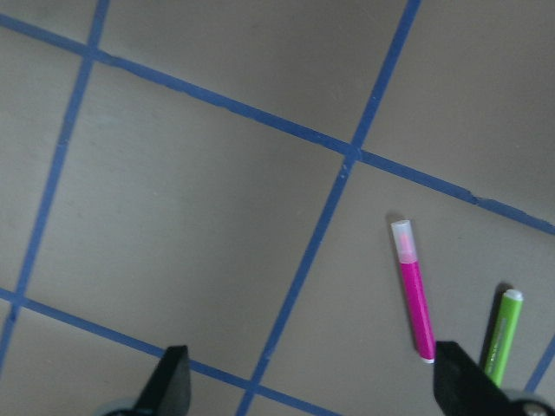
Q1. What's the depth to the spot at (409,252), in cm? No need to be exact. Don't use digits.
A1. thirty-five centimetres

Q2. How far into the scene is the spot at (302,209), counting from the camera, in cm? No need to be exact. Don't use digits.
A2. thirty-five centimetres

Q3. Tell me how far into the scene the spot at (270,141) sits, measured from the camera. I need it in cm. No need to be exact. Don't use digits.
A3. thirty-five centimetres

Q4. Compute the depth of the spot at (44,17) in camera coordinates. I need it in cm. No need to be exact. Don't use digits.
A4. thirty-four centimetres

Q5. Where along the depth axis is the spot at (199,267), counting from the camera, in cm? No need to be exact. Don't use digits.
A5. thirty-seven centimetres

